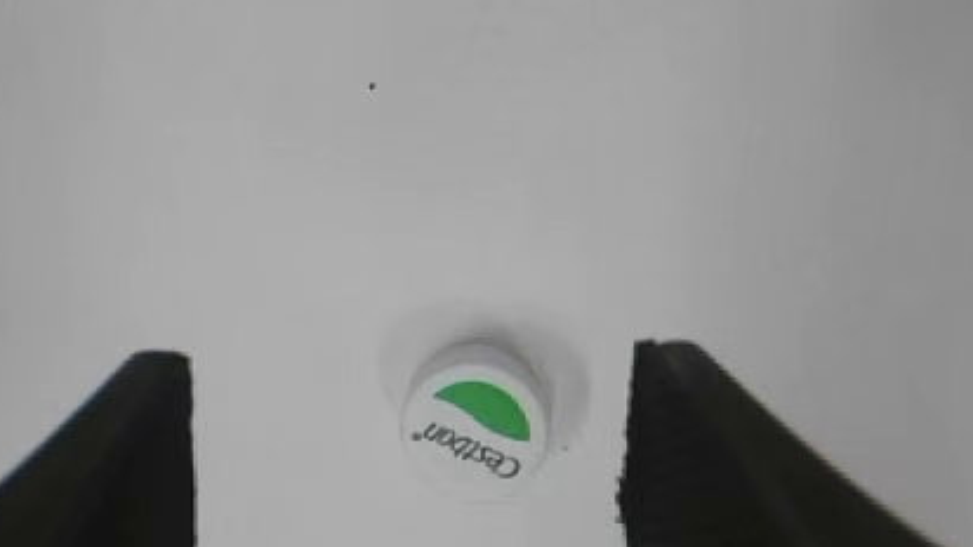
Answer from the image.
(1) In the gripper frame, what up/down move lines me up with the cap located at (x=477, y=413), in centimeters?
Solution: down: 6.7
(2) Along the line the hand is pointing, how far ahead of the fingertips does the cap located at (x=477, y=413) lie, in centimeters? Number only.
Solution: 9.7
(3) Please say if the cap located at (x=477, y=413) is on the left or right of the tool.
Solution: right
